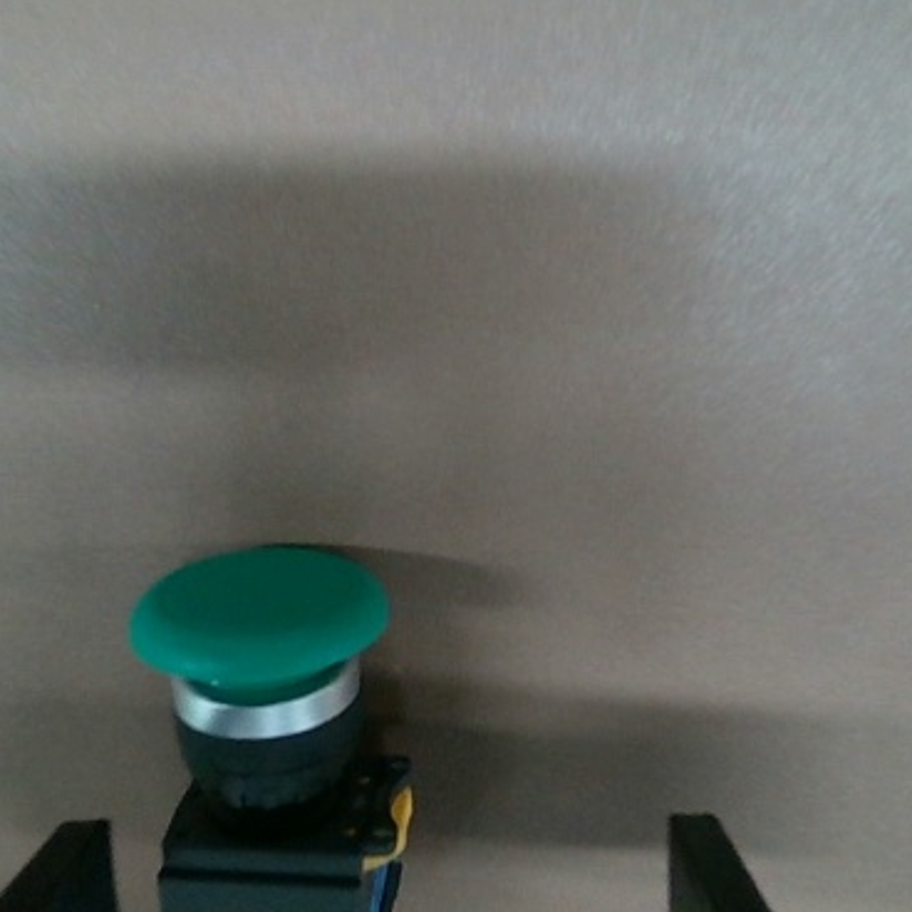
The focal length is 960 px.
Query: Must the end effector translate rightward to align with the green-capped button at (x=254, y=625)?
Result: No
